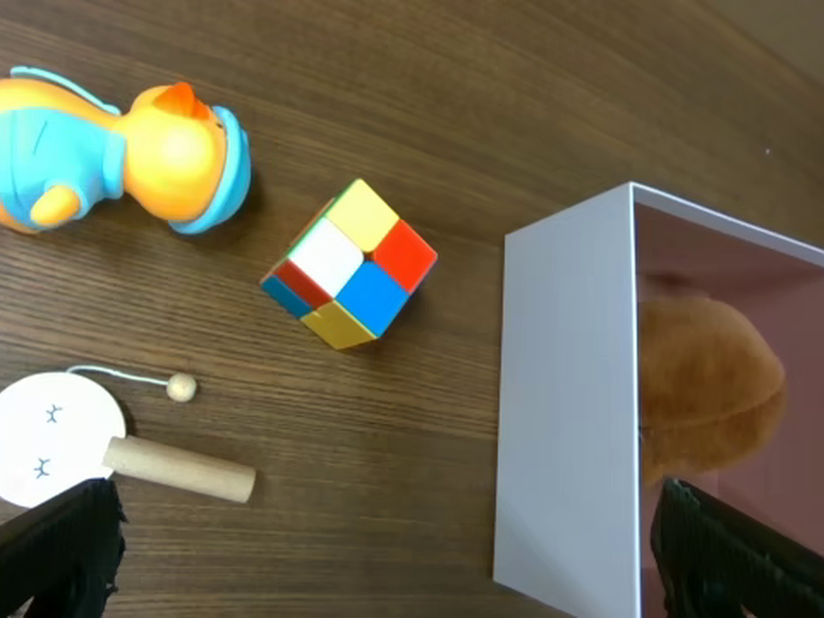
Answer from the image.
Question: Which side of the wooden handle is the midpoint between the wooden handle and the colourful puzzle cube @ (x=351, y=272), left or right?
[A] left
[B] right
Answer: B

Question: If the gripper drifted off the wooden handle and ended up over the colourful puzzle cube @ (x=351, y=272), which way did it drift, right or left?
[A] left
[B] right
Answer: B

